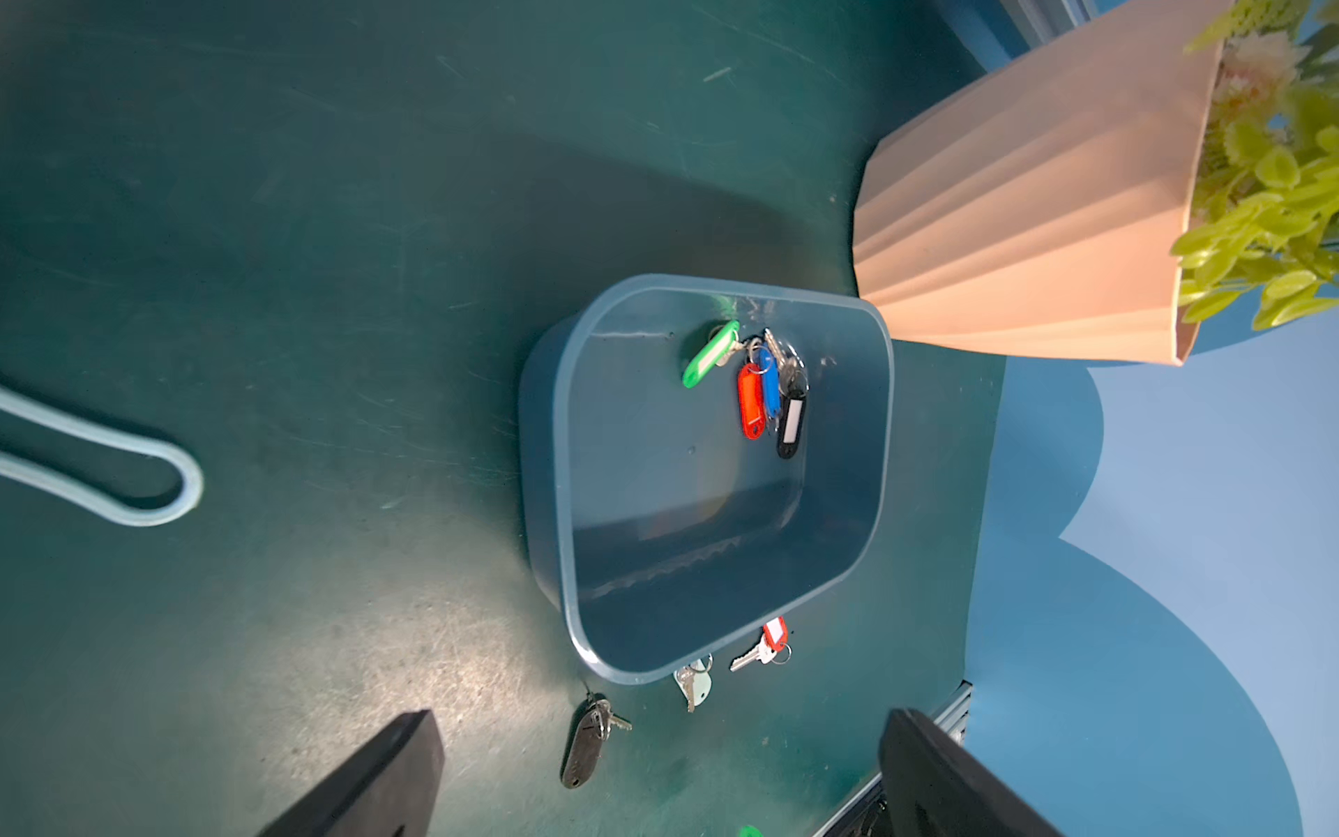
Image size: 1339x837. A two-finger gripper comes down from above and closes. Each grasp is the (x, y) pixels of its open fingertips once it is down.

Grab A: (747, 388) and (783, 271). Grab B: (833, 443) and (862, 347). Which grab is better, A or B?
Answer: A

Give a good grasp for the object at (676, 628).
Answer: [[734, 412], [737, 268]]

